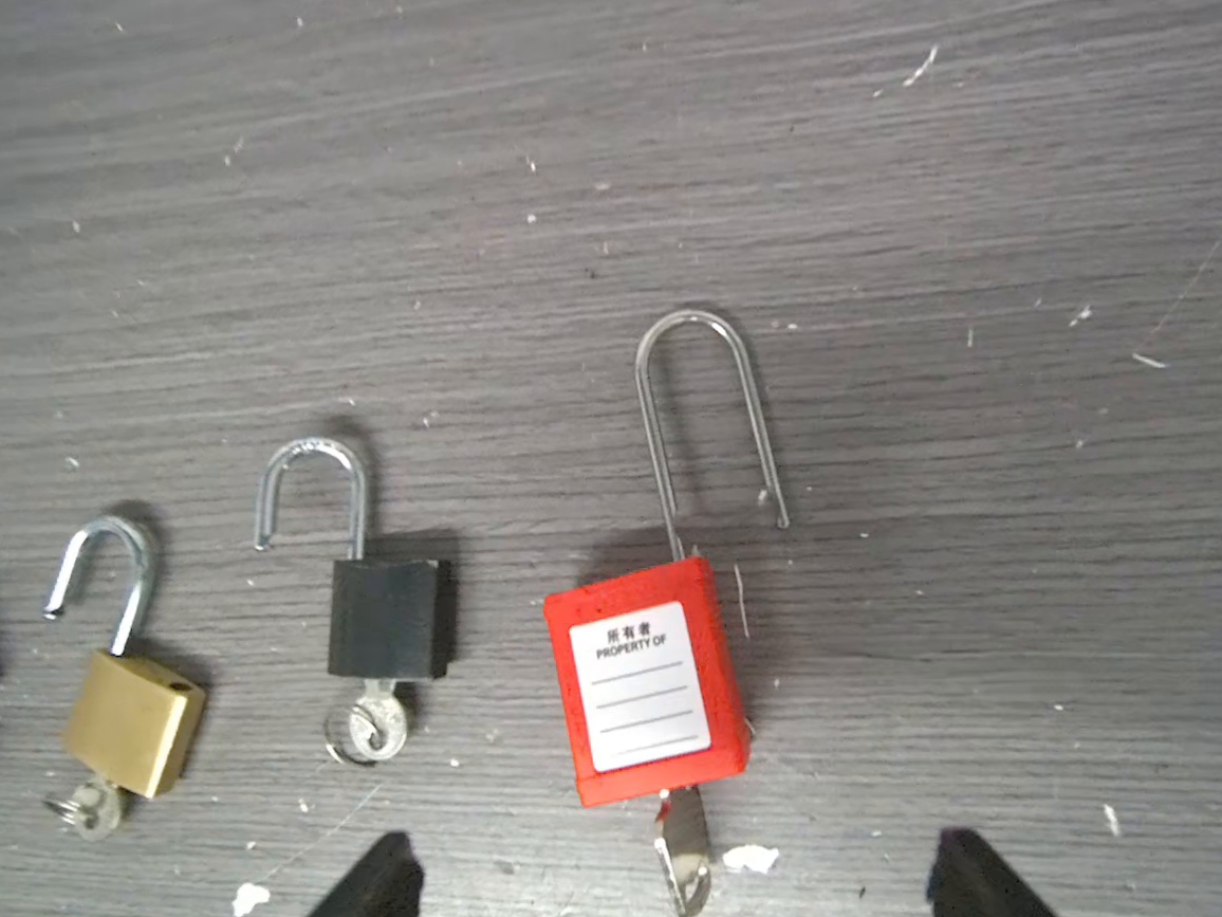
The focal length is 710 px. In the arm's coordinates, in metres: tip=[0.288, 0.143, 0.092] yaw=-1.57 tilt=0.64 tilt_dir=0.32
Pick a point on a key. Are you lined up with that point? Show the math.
Key: pixel (685, 860)
Going straight down, the gripper lands at: (738, 750)
Error right in the picture ≈ -0.015 m
Error up in the picture ≈ -0.027 m
Picture right, in the arm's axes = (cos(yaw), sin(yaw)) = (cos(-1.57), sin(-1.57)) = (0.001, -1.000)
Picture up, in the arm's axes = (-sin(yaw), cos(yaw)) = (1.000, 0.001)
Move = error right · picture right + error up · picture up = -0.015 · (0.001, -1.000) + (-0.027) · (1.000, 0.001) = (-0.027, 0.015) m
Goal = tip + move = (0.288, 0.143) + (-0.027, 0.015) = (0.261, 0.158) m
Length of the move = √((-0.027)² + 0.015²) = 0.031 m
Lined up (within 0.02 m)? 0.031 ≥ 0.02, so no
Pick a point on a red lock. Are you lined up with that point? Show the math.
Red lock: pixel (646, 683)
Going straight down, the gripper lands at: (738, 750)
Error right in the picture ≈ -0.021 m
Error up in the picture ≈ 0.013 m
Picture right, in the arm's axes = (cos(yaw), sin(yaw)) = (cos(-1.57), sin(-1.57)) = (0.001, -1.000)
Picture up, in the arm's axes = (-sin(yaw), cos(yaw)) = (1.000, 0.001)
Move = error right · picture right + error up · picture up = -0.021 · (0.001, -1.000) + 0.013 · (1.000, 0.001) = (0.013, 0.021) m
Goal = tip + move = (0.288, 0.143) + (0.013, 0.021) = (0.301, 0.164) m
Length of the move = √(0.013² + 0.021²) = 0.025 m
Lined up (within 0.02 m)? 0.025 ≥ 0.02, so no
